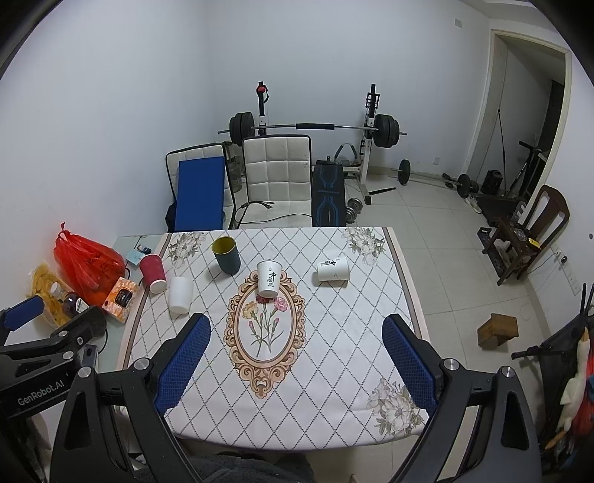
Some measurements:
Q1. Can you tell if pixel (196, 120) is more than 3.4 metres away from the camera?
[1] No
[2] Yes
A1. [1]

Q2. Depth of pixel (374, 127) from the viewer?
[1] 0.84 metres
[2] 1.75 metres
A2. [2]

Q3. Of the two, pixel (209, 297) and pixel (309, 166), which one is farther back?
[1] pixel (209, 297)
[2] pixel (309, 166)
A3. [2]

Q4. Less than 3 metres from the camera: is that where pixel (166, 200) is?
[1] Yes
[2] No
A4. [1]

